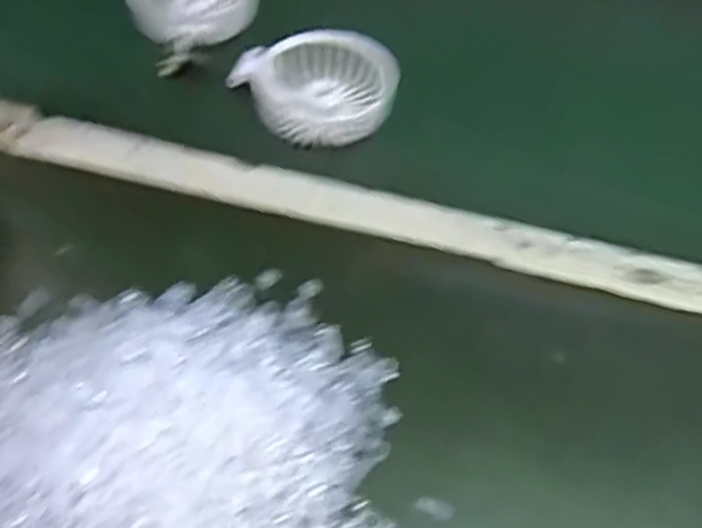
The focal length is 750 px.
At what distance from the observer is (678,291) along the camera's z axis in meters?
0.426

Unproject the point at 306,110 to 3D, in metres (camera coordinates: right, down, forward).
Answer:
(-0.030, -0.105, 0.513)

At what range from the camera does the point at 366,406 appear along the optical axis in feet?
1.203

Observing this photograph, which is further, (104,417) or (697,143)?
(697,143)

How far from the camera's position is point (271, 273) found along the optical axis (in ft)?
1.346

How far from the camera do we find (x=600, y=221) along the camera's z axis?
640mm

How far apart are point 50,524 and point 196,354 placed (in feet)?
0.318

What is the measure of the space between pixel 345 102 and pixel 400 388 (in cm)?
22.7

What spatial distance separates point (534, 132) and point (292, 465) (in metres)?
0.407

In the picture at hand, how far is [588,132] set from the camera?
0.640 metres

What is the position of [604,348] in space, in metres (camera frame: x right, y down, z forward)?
(0.133, 0.044, 0.393)

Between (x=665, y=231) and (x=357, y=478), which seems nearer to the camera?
(x=357, y=478)

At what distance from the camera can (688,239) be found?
624 millimetres

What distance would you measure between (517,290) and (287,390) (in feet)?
0.457

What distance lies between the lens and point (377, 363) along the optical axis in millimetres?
382

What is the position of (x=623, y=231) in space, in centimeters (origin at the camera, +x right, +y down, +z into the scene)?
(23.2, -2.7, 63.7)

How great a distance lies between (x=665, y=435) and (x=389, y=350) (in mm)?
145

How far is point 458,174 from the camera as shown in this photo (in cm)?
62.7

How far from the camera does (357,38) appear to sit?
0.527 metres

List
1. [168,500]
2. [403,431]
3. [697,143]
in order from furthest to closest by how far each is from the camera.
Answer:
[697,143] > [403,431] > [168,500]

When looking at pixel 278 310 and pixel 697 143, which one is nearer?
pixel 278 310

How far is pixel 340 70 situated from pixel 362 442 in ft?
0.932

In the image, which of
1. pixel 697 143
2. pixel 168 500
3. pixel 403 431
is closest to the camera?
pixel 168 500
